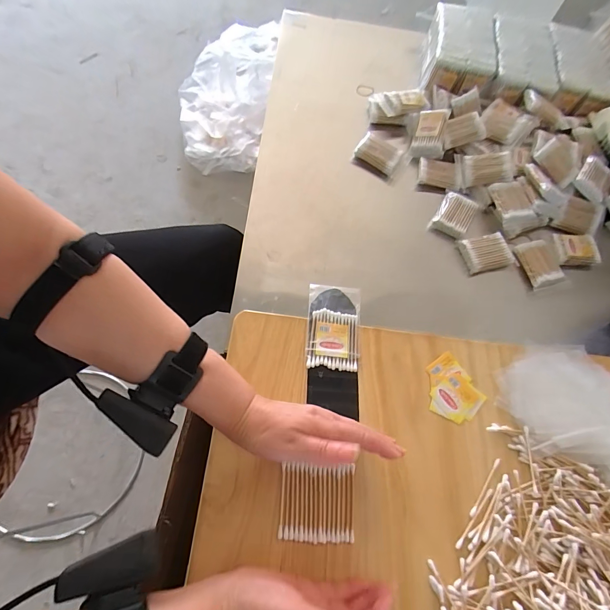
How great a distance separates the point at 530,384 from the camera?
43.7 cm

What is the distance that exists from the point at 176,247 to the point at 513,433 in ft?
1.71

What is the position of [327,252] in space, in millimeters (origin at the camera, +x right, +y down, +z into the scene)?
(35, -81, 558)

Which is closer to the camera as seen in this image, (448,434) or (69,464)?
(448,434)

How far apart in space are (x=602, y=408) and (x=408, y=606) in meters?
0.31

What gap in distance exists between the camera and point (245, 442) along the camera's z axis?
12.56 inches

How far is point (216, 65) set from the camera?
115.1cm

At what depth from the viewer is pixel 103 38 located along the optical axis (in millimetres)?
1278

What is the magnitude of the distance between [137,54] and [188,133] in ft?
1.51

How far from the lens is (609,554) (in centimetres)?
35.1

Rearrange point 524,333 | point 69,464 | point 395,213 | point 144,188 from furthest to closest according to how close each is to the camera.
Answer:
point 144,188 > point 69,464 > point 395,213 > point 524,333

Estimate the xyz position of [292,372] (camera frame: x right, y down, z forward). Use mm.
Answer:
(-15, 79, 419)

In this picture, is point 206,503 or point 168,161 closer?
point 206,503

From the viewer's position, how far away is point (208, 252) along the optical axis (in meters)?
0.57

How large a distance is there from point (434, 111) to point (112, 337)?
0.66 meters

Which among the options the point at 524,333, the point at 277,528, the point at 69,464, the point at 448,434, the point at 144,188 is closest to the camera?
the point at 277,528

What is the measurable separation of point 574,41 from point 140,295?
3.242ft

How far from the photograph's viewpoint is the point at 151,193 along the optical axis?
1.15 meters

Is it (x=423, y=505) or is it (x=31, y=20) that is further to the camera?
(x=31, y=20)

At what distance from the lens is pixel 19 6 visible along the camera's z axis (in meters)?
1.24

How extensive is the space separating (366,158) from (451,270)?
0.25 m

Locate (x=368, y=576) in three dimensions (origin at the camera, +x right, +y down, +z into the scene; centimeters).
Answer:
(6.1, 26.0, 34.6)

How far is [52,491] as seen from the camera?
777 millimetres
